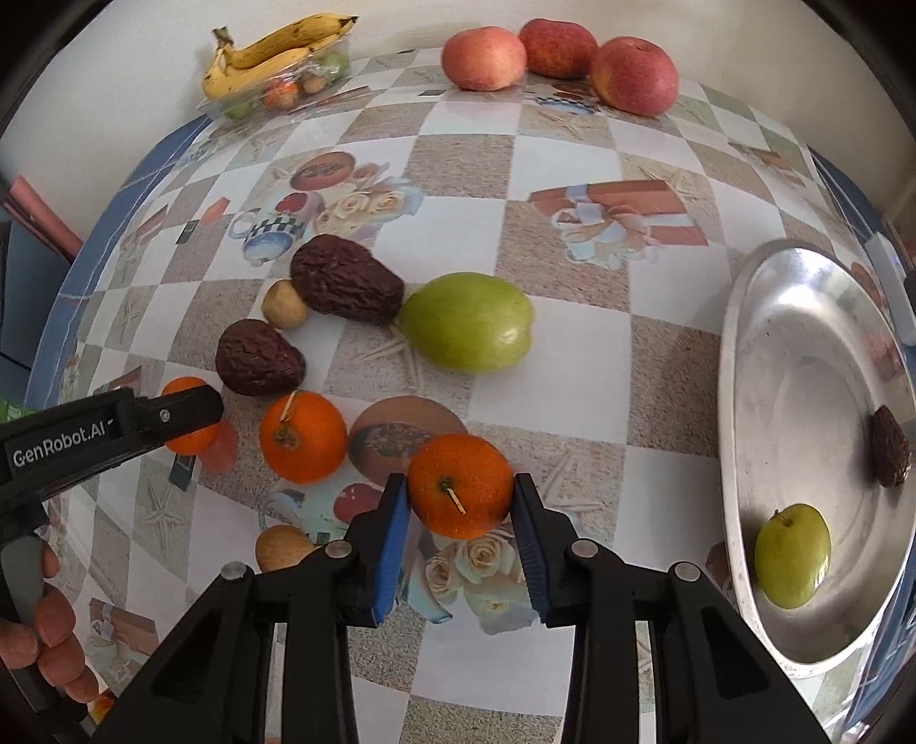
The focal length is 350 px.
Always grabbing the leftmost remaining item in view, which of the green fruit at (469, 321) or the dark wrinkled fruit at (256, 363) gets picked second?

The green fruit.

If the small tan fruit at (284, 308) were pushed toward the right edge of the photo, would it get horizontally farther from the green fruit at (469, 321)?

No.

